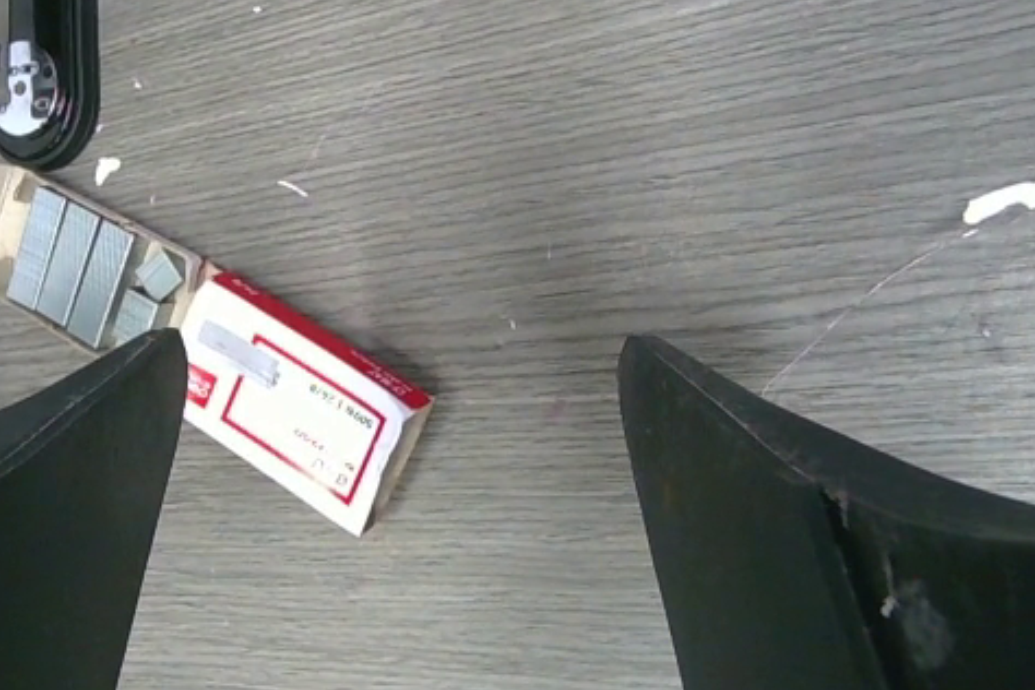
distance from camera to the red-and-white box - 0.221 m.
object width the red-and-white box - 0.041 m.
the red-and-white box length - 0.069 m.
